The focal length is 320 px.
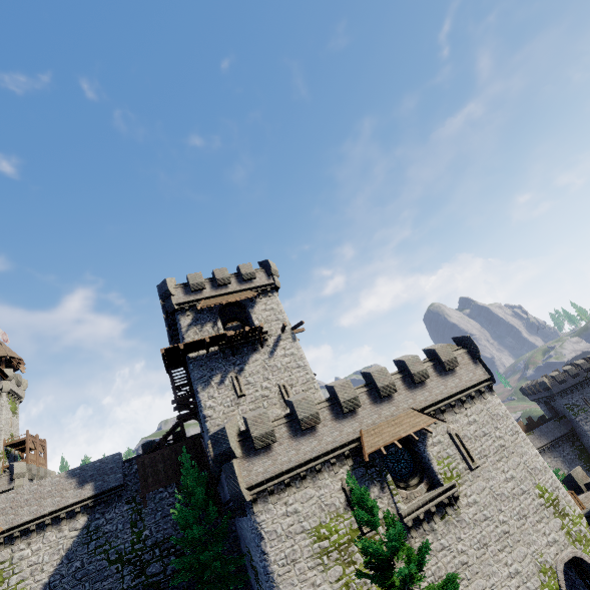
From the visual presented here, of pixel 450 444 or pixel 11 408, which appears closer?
pixel 450 444

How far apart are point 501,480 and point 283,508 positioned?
1425 cm

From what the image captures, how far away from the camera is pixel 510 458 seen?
22.0 metres

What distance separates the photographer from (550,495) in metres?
21.2

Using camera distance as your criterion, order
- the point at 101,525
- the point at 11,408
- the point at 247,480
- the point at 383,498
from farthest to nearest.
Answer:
the point at 11,408 > the point at 101,525 > the point at 383,498 > the point at 247,480

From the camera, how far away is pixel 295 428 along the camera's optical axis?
19609 mm

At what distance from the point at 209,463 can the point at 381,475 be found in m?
11.6

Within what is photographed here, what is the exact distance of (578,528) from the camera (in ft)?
67.0

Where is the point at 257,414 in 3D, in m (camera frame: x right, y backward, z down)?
(-2.26, -19.09, 7.19)

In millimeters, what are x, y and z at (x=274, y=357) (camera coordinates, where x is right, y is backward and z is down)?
(-1846, -28304, 5613)

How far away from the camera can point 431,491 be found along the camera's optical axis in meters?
20.0

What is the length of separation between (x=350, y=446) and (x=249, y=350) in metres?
11.9

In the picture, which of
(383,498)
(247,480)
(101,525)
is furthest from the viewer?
(101,525)

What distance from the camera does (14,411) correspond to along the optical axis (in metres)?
49.7

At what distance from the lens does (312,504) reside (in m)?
17.9

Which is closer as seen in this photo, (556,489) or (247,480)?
(247,480)

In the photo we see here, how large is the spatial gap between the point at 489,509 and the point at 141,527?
25577mm

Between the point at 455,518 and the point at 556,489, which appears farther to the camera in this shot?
the point at 556,489

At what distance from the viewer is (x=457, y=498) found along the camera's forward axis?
19.5 m

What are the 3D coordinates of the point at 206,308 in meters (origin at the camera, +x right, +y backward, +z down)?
(-8.28, -29.58, 1.35)

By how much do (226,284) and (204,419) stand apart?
12360 mm

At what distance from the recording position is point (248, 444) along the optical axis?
18525 mm

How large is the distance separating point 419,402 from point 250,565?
51.9 ft
